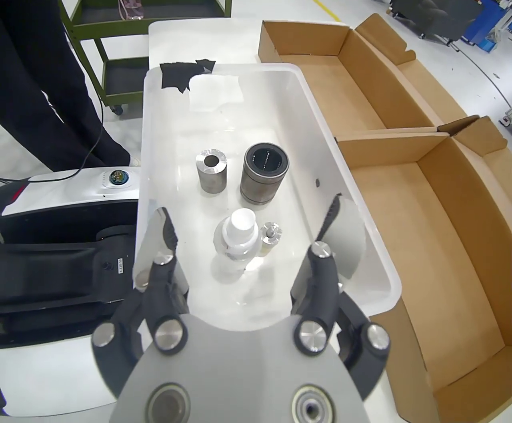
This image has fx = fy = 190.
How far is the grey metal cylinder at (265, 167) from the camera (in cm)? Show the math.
Physical size ≈ 7.8 cm
Opposite edges: (260, 204), (269, 143)
Size in pixels = sqrt((269 - 260)^2 + (204 - 143)^2) = 62 px
Depth = focal length * physical size / size in pixels = 190 * 7.8 / 62 = 23.9 cm
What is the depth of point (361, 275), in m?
0.175
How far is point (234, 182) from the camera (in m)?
0.283
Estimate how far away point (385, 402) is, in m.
0.191
